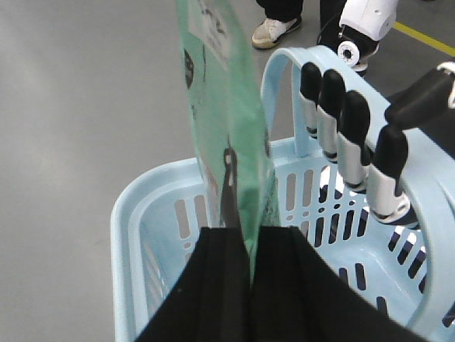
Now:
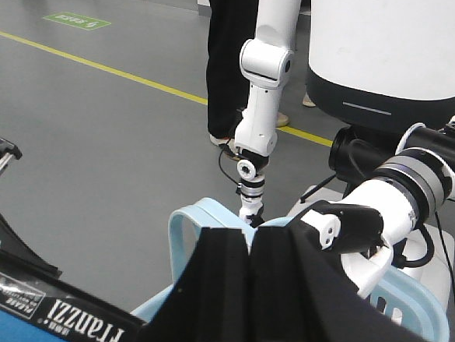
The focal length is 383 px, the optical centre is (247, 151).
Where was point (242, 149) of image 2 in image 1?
[348, 28]
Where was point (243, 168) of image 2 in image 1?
[344, 52]
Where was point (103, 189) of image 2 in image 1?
hidden
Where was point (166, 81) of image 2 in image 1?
out of view
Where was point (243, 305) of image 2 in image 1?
on the gripper
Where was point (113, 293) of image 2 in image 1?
hidden
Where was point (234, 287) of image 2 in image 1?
on the gripper
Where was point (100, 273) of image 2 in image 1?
[179, 141]
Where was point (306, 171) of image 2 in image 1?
[407, 77]
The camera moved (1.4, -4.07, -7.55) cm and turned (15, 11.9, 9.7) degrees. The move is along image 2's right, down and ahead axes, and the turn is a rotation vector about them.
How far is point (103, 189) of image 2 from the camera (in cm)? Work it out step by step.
Same point in image 1: hidden, so can't triangulate
Depth by eye ≈ 165.7 cm
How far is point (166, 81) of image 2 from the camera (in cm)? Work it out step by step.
Same point in image 1: out of view, so can't triangulate
Depth by eye ≈ 259.3 cm
